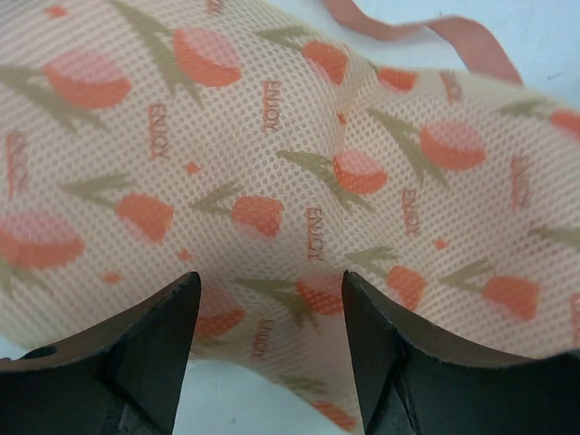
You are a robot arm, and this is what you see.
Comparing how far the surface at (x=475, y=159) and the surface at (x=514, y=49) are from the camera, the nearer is the surface at (x=475, y=159).
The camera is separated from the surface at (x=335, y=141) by 158 millimeters.
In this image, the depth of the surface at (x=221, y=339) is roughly 155 millimeters.
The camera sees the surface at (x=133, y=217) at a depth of 145 millimeters.
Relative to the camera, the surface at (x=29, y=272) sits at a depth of 139 millimeters.
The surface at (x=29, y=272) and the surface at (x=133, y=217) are 46 millimeters apart.
